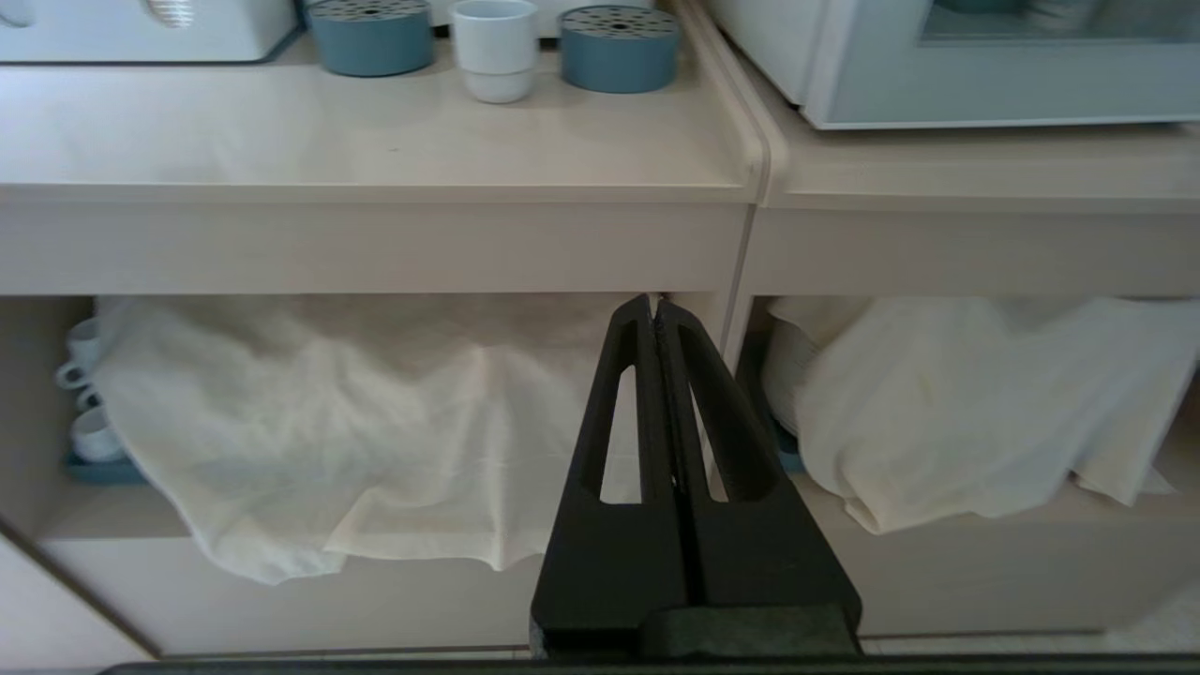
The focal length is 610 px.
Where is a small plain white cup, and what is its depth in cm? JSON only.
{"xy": [94, 437], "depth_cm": 77.5}
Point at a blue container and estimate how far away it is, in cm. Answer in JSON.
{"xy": [372, 34], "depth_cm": 57.5}
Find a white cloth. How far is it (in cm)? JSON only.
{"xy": [348, 425], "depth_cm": 74.1}
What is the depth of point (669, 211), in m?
0.462
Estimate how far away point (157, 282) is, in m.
0.488
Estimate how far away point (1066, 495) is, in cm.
83.9
